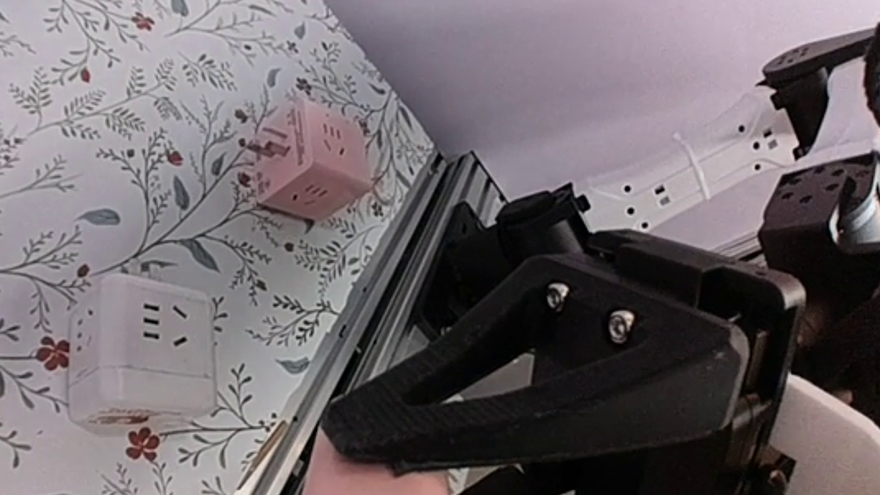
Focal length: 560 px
Q1. Does the pink adapter located at x=305, y=157 measure under 0.04 meters across? Write 1 for yes and 0 for no.
A1. 0

Q2. From the camera's view, to reach the white adapter located at x=145, y=347, which way must the pink adapter located at x=305, y=157 travel horizontally?
A2. Left

Q3. is the pink adapter located at x=305, y=157 down or up from the white adapter located at x=145, y=347 in the frame
A3. Up

Q4. Imagine the robot picked up the pink adapter located at x=305, y=157 and placed it at the white adapter located at x=145, y=347. Would it have moved the object closer to the camera or farther from the camera?
A4. Closer

